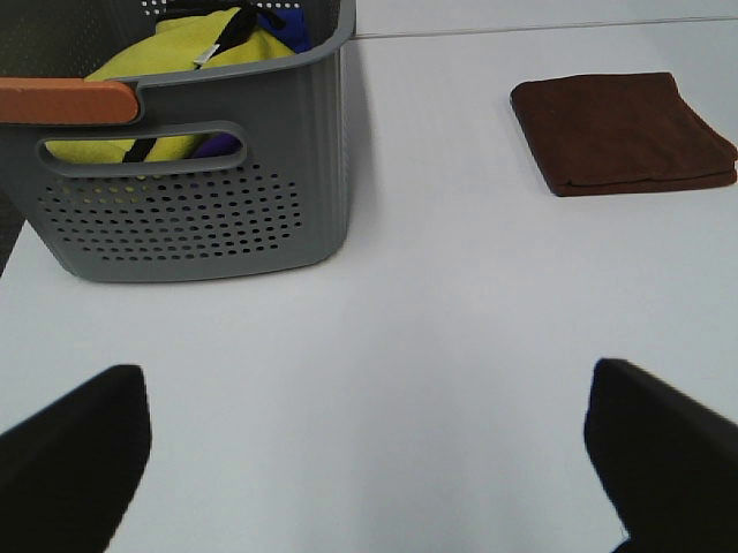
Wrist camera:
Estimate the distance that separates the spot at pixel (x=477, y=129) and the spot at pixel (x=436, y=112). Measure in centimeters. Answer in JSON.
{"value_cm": 4.7}
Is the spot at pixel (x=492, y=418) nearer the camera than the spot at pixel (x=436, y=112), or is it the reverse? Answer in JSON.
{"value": "spot at pixel (x=492, y=418)"}
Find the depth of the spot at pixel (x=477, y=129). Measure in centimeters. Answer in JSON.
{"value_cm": 54.1}
